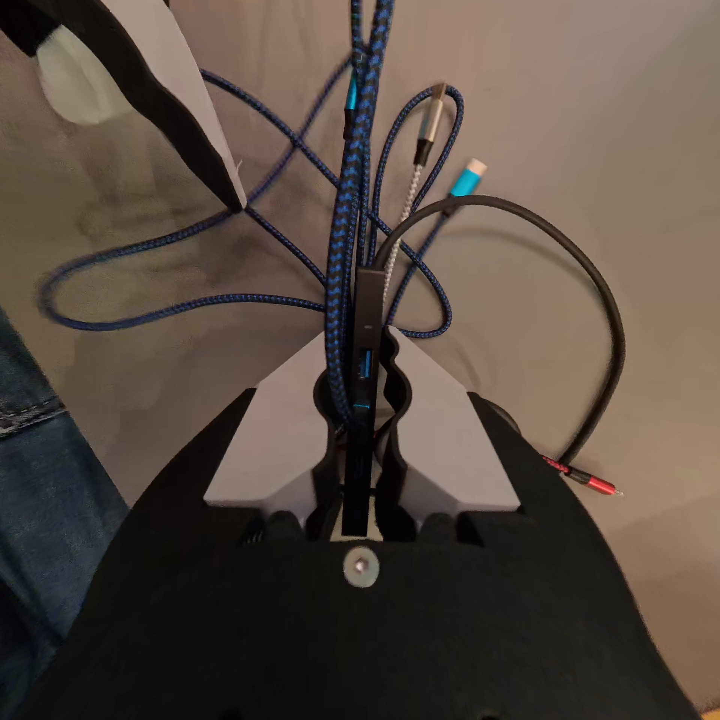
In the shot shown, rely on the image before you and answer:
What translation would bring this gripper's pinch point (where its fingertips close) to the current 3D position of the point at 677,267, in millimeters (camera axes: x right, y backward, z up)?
(164, -4, 33)

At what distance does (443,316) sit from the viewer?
15.9 cm

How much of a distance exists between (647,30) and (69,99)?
0.838 feet

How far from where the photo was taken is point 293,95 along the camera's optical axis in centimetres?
15.1

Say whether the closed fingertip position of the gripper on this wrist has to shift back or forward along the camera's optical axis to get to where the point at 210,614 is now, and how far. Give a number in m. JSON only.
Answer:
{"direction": "back", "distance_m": 0.108}

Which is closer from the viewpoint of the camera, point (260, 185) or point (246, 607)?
point (246, 607)

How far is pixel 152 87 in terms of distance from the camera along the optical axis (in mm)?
91

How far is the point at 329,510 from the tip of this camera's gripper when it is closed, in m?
0.10

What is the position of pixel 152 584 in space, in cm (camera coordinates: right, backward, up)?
(-3.5, -5.1, -3.8)

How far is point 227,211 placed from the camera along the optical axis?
0.15m

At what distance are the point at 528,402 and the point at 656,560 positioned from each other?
0.12 meters

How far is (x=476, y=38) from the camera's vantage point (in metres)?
0.15

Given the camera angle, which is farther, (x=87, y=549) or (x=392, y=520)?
(x=87, y=549)

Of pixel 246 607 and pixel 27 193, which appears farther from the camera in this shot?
pixel 27 193

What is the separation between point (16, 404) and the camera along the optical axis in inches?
7.51

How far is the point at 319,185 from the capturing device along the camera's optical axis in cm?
15.4

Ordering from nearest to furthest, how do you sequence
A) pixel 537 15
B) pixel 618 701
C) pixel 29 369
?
pixel 618 701 → pixel 537 15 → pixel 29 369

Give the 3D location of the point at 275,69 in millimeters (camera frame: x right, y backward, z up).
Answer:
(-42, -150, 144)

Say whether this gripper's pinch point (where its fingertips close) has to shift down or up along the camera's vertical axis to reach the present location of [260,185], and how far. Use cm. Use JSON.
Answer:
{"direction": "up", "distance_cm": 7.4}

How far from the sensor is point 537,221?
14.9 cm

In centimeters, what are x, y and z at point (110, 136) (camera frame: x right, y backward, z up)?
(-12.6, -15.3, 11.3)

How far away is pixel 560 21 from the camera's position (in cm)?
14.7

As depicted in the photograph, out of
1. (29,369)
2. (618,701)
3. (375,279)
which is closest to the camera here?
(618,701)

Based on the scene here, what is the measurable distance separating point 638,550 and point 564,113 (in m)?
0.23

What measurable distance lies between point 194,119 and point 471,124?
0.420 feet

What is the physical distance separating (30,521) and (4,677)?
0.297 ft

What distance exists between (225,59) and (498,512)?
0.22 meters
